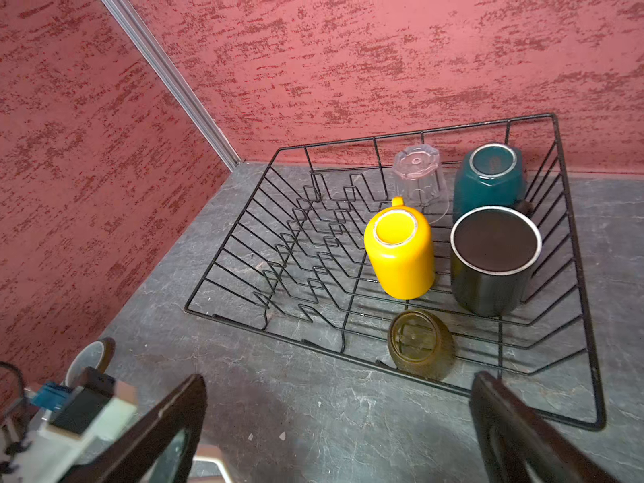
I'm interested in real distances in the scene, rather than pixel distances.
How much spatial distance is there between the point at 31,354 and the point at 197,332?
1.234 feet

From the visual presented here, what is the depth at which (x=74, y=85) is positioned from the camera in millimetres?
569

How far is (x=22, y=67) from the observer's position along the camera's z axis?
512mm

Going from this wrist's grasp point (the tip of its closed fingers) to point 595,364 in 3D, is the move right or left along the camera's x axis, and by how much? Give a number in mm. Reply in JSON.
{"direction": "right", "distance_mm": 195}

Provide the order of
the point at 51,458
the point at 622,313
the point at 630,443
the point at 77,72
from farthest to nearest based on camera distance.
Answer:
1. the point at 77,72
2. the point at 622,313
3. the point at 630,443
4. the point at 51,458

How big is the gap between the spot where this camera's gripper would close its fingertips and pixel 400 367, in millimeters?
215

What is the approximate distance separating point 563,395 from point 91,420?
0.43 m

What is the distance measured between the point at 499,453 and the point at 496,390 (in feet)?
0.05

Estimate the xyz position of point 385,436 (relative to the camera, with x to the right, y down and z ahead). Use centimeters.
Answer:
(7.4, 21.0, 31.6)

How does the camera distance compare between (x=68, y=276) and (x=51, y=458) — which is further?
(x=68, y=276)

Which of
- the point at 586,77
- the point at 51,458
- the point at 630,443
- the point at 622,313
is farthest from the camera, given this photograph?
the point at 586,77

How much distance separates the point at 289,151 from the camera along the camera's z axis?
735 millimetres

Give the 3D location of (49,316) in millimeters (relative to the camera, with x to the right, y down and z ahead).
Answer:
(-572, 148, 603)

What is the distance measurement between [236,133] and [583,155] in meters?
0.77

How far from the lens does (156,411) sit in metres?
0.08

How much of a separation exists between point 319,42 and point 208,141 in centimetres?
49.5

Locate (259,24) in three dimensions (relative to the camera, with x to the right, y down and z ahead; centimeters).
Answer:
(-11.2, -36.2, 48.1)

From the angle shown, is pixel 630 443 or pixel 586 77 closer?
pixel 630 443

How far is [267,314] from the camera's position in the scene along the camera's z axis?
480 millimetres

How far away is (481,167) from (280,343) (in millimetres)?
365

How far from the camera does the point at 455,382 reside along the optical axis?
0.32 meters

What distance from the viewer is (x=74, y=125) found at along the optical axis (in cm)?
58.0

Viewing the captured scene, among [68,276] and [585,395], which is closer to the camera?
[585,395]

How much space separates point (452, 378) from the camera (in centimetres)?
32.0

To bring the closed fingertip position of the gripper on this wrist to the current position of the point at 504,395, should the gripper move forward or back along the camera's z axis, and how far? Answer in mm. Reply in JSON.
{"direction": "back", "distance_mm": 17}

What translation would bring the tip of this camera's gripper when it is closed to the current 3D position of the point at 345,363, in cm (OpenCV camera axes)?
(2.9, 10.9, 28.4)

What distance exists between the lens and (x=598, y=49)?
298 mm
